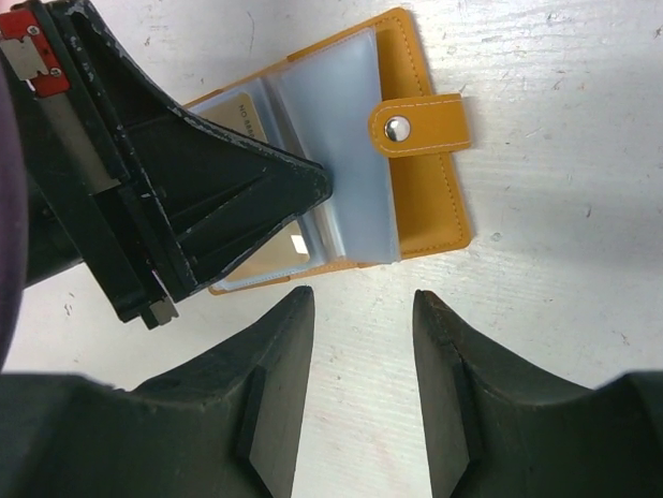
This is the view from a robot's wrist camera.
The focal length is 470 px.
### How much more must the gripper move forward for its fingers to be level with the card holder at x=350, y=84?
9.6 cm

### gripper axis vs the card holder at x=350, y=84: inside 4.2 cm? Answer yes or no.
Yes

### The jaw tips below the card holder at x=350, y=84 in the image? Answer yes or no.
Yes

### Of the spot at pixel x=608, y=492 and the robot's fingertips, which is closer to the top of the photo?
The robot's fingertips

